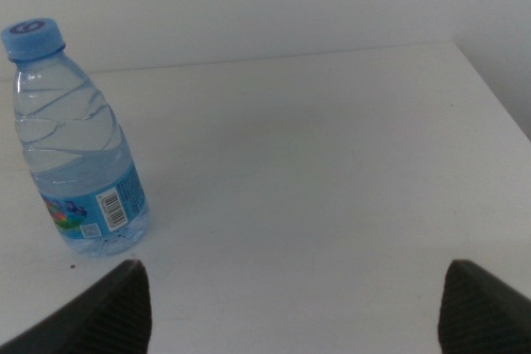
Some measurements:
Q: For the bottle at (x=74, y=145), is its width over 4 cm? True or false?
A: True.
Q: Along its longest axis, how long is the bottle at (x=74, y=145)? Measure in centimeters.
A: It's about 16.5 cm long.
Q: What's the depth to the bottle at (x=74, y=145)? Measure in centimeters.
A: Approximately 30.3 cm.
